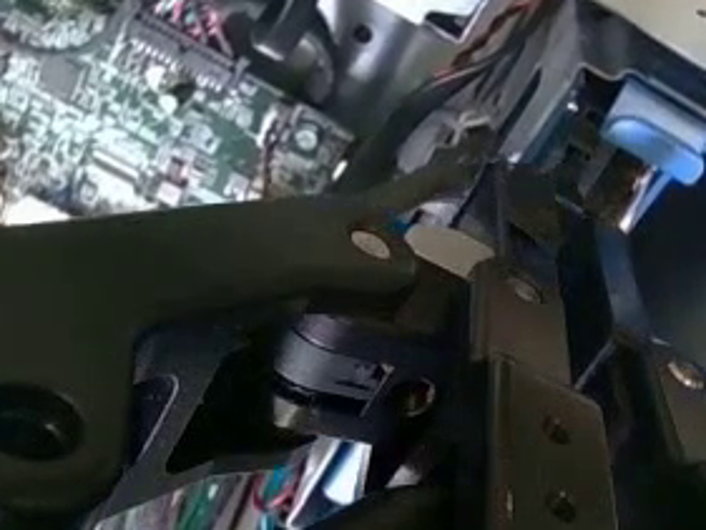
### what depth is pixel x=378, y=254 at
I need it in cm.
11.2 cm

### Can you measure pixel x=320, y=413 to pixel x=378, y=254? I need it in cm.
1.9 cm

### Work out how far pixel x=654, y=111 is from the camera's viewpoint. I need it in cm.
14.8 cm

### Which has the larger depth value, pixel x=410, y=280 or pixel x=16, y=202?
pixel x=16, y=202

